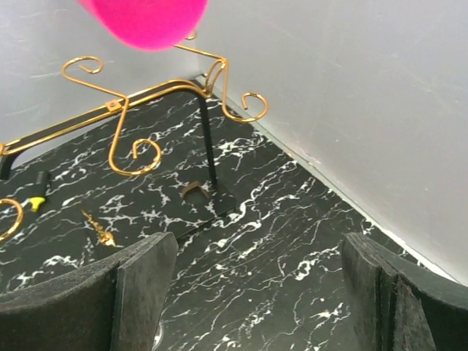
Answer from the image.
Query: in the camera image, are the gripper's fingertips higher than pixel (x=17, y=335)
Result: yes
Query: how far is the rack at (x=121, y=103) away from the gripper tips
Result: 0.361m
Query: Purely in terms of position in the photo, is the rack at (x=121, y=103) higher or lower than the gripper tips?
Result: higher
